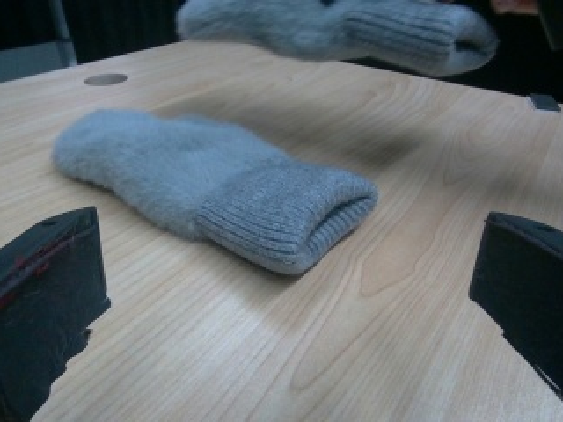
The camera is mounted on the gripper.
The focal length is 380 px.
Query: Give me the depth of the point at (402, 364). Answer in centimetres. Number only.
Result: 15.4
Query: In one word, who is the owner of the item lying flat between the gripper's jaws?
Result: Unknown
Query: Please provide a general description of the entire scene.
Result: A fuzzy grey item with a ribbed knit cuff, resembling a mitten, lies flat, while a similar item appears above it at the top of the view. Two dark gripper jaws are visible at the left and right edges. The background is largely dark.
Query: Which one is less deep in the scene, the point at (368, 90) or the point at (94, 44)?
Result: point at (368, 90)
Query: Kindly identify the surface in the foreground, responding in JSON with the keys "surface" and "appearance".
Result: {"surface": "tabletop", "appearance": "light wood grain"}
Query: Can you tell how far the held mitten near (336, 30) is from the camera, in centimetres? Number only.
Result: 23.1
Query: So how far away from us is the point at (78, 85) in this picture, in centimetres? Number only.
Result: 42.2
